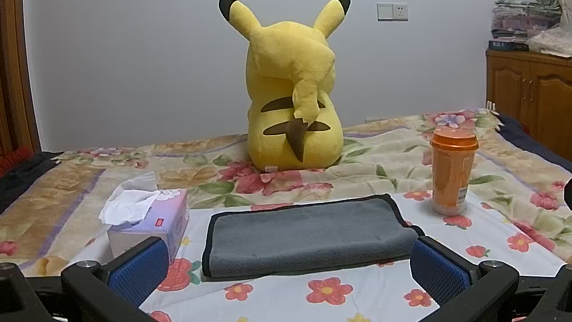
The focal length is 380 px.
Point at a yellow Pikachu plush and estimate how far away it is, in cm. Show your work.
Pixel: (295, 128)
Edges: (285, 21), (290, 168)
Size in the image = sqrt((290 - 285)**2 + (168 - 21)**2) = 147 px
Real size ~ 34.5 cm
Distance = focal length * real size / size in the image = 380 * 34.5 / 147 = 89.2 cm
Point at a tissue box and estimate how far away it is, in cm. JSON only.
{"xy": [166, 219], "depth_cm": 49.8}
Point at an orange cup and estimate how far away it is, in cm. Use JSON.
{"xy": [453, 146], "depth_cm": 55.1}
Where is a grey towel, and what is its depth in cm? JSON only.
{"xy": [312, 237], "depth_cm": 52.7}
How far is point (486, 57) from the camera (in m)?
1.913
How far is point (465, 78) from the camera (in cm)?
194.2
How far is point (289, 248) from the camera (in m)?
0.491
